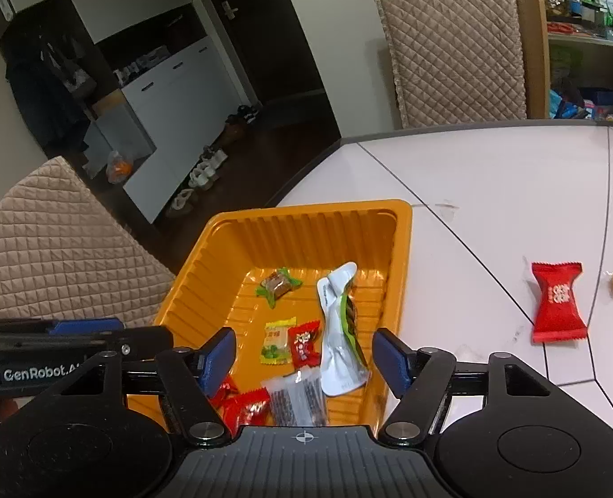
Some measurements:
[INFO] estimated depth of the tabletop located at (506, 178) (centimetres): 35.2
[INFO] estimated depth of the surface at (420, 210) (centimetres): 36.5
[INFO] estimated depth of the surface at (444, 342) (centimetres): 25.3
